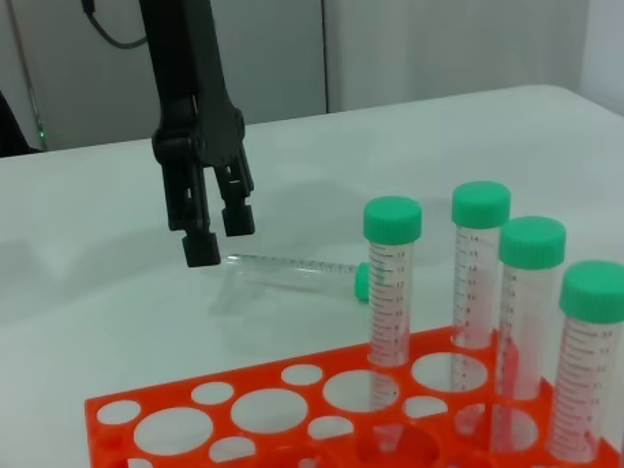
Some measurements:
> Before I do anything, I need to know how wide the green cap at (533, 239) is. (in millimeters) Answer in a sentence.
Side to side, the width of the green cap at (533, 239) is about 21 mm.
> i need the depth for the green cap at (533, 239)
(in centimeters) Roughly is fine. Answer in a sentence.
The estimated depth of the green cap at (533, 239) from the camera is 28 cm.
